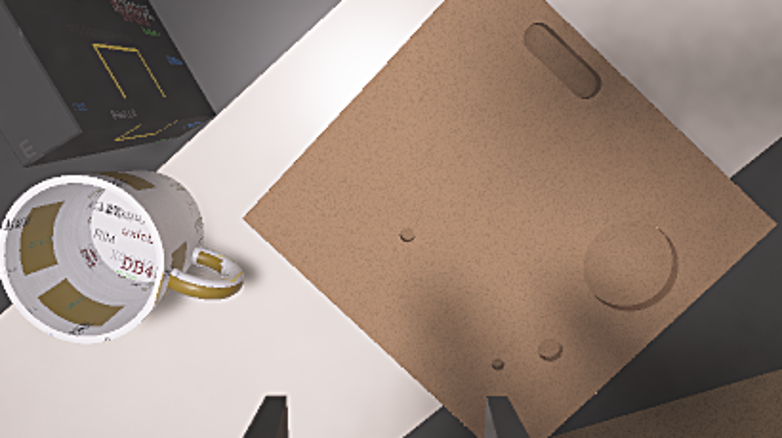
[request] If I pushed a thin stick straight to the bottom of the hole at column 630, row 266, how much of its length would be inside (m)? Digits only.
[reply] 0.009
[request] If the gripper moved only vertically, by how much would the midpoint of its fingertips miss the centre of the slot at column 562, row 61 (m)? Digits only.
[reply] 0.108
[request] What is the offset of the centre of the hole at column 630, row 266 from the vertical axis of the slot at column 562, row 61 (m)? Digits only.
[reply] 0.108
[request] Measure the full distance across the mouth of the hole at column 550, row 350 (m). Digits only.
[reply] 0.012
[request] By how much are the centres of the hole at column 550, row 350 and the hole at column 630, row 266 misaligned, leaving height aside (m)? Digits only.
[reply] 0.059
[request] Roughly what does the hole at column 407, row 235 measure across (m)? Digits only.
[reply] 0.008
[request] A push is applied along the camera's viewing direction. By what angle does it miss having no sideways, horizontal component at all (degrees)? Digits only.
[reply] 12
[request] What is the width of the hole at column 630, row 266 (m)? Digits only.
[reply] 0.046
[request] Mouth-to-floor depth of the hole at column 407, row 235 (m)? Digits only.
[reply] 0.006
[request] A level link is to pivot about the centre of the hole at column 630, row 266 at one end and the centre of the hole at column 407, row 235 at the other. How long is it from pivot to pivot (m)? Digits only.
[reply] 0.112
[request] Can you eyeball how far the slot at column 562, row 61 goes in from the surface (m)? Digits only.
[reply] 0.011
